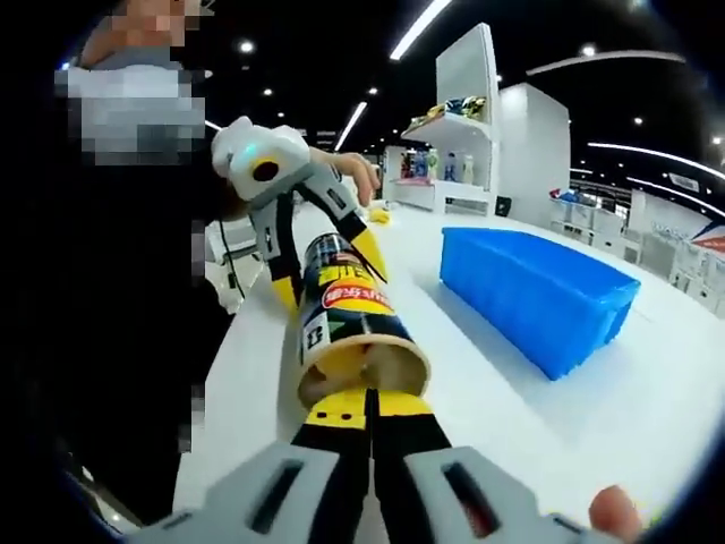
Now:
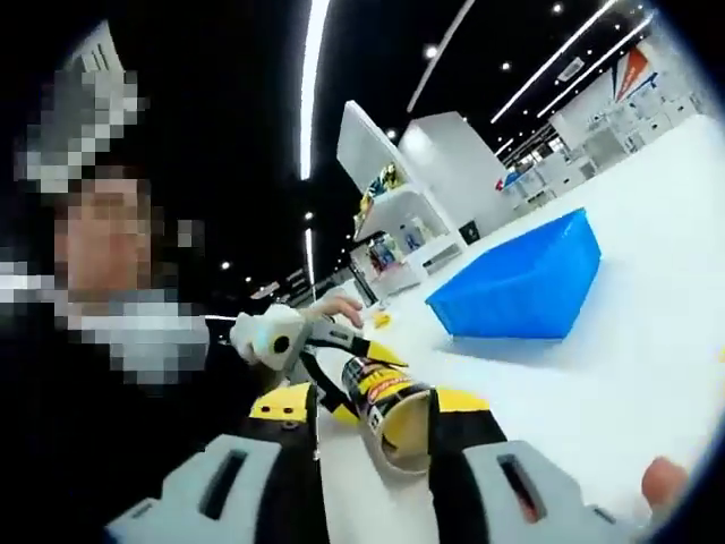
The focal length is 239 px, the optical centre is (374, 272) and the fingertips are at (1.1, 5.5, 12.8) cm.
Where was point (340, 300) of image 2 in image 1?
[360, 163]
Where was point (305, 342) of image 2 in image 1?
[293, 185]
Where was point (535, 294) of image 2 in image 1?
[554, 312]
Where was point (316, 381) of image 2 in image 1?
[278, 234]
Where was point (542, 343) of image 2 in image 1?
[528, 367]
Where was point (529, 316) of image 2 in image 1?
[534, 327]
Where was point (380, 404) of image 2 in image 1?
[335, 318]
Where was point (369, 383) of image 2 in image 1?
[336, 276]
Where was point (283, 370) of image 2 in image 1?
[251, 203]
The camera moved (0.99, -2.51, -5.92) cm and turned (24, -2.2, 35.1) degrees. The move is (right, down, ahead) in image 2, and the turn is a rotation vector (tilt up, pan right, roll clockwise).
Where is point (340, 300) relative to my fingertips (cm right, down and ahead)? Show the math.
Same point in image 1: (360, 163)
Lens distortion: too large to triangulate
Estimated depth ~ 34.1 cm
Right of the camera ~ -5.0 cm
Down from the camera ~ 4.1 cm
Offset = (right, down, depth) - fingertips = (-5.0, 4.1, 34.1) - (1.1, 5.5, 12.8) = (-6.1, -1.4, 21.3) cm
Between the fingers? no
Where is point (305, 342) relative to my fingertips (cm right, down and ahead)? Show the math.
Same point in image 1: (293, 185)
Lens distortion: small
Corrected for the turn = (293, 185) rotated by (-24, 2.2, -35.1) degrees = (299, 340)
Parallax in x = 299 - 305 = -6 px, too small to triangulate
Estimated depth ~ 29.4 cm
Right of the camera ~ -9.1 cm
Down from the camera ~ 9.2 cm
Offset = (right, down, depth) - fingertips = (-9.1, 9.2, 29.4) - (1.1, 5.5, 12.8) = (-10.2, 3.7, 16.6) cm
Between the fingers? no
